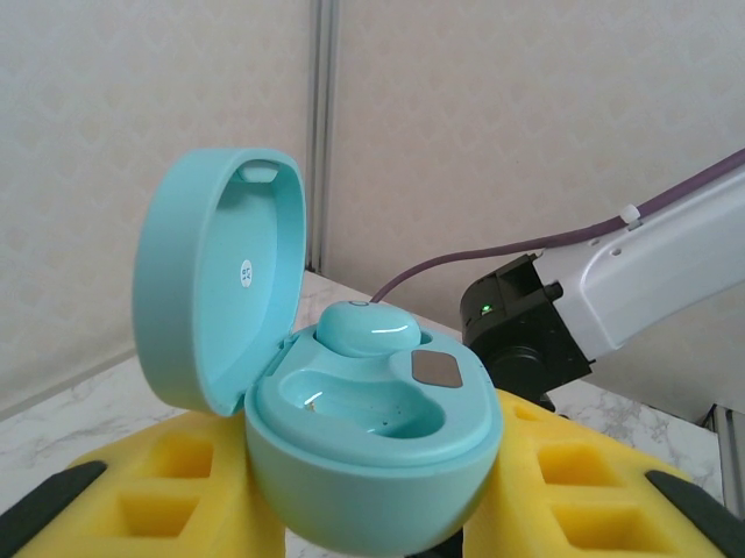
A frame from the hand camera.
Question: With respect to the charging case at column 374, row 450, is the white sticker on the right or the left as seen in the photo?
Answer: Left.

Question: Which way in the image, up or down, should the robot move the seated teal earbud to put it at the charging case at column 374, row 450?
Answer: Down.

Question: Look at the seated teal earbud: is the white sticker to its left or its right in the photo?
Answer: Left.

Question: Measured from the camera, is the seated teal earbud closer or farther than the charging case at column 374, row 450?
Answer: Farther.

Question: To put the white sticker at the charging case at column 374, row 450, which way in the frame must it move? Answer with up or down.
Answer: Down.

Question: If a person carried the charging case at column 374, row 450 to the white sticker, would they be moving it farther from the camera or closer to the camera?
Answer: Farther.

